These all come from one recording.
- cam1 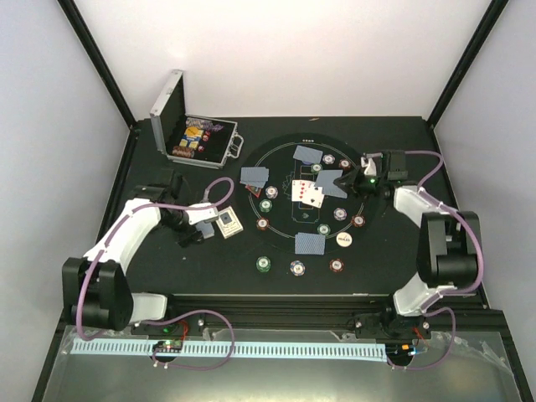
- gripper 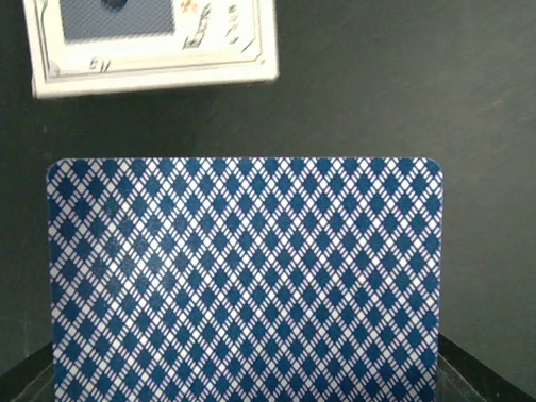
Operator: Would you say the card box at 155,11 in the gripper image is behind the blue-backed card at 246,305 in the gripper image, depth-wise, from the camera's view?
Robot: Yep.
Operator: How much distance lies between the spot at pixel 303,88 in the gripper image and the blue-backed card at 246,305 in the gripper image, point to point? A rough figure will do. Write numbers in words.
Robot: One hundred twenty-one millimetres.
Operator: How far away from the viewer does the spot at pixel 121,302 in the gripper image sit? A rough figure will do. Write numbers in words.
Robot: Sixty-three millimetres.
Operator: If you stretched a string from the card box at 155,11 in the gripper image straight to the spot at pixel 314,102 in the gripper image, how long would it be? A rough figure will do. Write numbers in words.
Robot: Sixty-nine millimetres.
